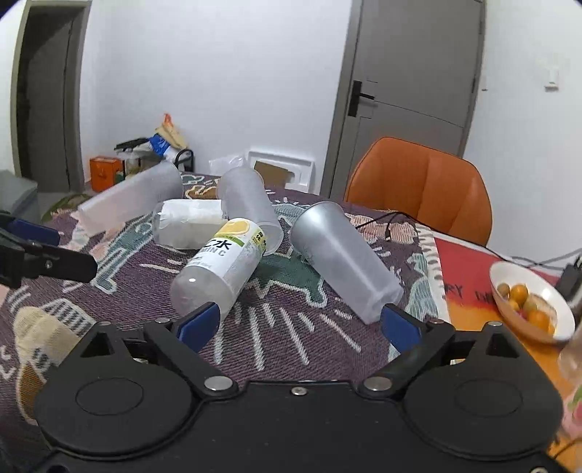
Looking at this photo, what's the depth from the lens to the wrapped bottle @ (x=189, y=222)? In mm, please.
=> about 322 mm
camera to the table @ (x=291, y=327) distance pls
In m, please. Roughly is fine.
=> about 0.26 m
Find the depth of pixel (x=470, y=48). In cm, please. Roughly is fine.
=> about 110 cm
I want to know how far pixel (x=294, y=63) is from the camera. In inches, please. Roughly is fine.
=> about 57 in
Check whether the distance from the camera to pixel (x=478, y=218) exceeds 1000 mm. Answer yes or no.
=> no
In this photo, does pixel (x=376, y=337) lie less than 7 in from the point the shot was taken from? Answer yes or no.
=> no
